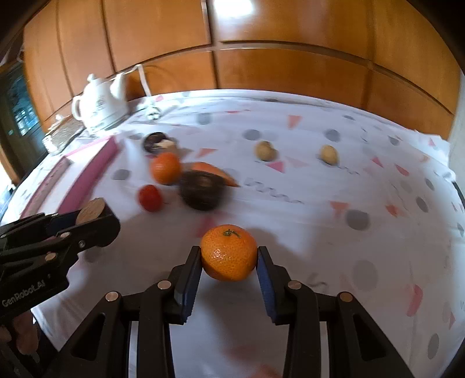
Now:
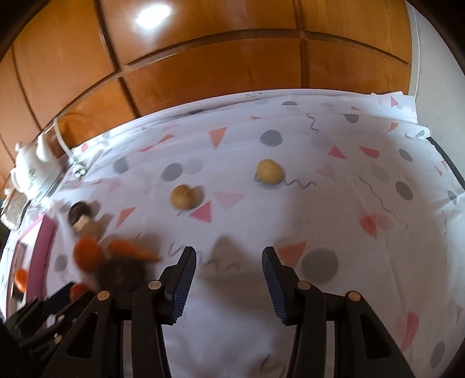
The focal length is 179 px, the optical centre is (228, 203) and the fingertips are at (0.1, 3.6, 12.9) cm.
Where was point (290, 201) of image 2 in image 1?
[340, 178]
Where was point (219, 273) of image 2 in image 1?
[287, 203]
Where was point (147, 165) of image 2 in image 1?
[228, 124]
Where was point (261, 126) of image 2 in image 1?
[327, 125]
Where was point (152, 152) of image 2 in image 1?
[235, 116]
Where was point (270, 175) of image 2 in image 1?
[331, 156]
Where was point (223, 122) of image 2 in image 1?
[298, 113]
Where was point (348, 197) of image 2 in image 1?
[380, 190]
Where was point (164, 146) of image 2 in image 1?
[246, 115]
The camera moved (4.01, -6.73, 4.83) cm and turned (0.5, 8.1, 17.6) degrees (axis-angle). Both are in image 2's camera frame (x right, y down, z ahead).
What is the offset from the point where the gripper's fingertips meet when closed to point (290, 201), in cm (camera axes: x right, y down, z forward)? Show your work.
Match in image 1: (340, 178)
Lens distortion: too large to triangulate
Estimated depth ≈ 16.7 cm
Right of the camera ≈ 6.0 cm
Down from the camera ≈ -0.2 cm
Offset = (right, down, depth) - fingertips = (6.0, -0.2, 16.7) - (0.1, 3.6, 12.9) = (5.9, -3.8, 3.8) cm
Between the fingers? no
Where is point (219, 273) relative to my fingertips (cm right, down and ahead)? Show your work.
Match in image 1: (287, 203)
Lens distortion: small
Corrected for the turn = (287, 203) rotated by (-0.5, -8.1, -17.6) degrees = (258, 191)
Parallax in y = 191 - 273 = -82 px
Pixels from centre = 191 - 203 = -12 px
Depth = (focal length × move down - pixels from centre × move ahead) / parallax = (179 × (-6.73) - (-12) × 4.83) / (-82) = (-1204.67 - (-57.96)) / (-82) = -1146.71 / (-82) = 14.0 cm
Right of the camera ≈ -0.7 cm
Down from the camera ≈ 5.7 cm
Offset = (right, down, depth) - fingertips = (-0.7, 5.7, 14.0) - (0.1, 3.6, 12.9) = (-0.8, 2.1, 1.1) cm
Between the fingers? no
